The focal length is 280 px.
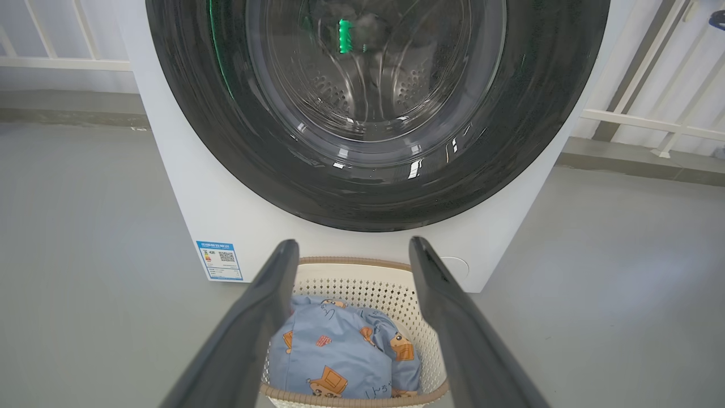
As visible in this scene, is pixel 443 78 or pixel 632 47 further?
pixel 632 47

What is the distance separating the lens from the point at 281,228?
48.1 centimetres

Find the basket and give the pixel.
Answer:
[362, 283]

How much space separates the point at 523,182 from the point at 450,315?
42.9 cm

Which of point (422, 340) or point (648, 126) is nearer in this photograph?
point (422, 340)

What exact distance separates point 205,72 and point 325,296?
0.41m

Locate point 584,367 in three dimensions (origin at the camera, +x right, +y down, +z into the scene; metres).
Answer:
(0.422, 0.321, 0.507)

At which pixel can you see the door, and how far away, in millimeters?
(226, 142), 353 millimeters

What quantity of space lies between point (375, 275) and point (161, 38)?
1.494 ft

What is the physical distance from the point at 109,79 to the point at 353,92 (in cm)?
138.0

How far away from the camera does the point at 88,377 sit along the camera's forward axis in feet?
1.36

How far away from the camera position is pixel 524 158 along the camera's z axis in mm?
355

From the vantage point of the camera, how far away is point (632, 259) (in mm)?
770

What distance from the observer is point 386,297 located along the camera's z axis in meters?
0.53

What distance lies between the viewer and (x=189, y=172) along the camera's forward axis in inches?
16.21

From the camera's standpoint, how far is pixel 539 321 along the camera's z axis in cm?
58.2

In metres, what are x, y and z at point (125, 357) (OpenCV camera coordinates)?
(-0.394, 0.267, 0.447)

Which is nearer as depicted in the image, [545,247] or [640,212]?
[545,247]

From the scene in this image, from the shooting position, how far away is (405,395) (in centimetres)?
41.4
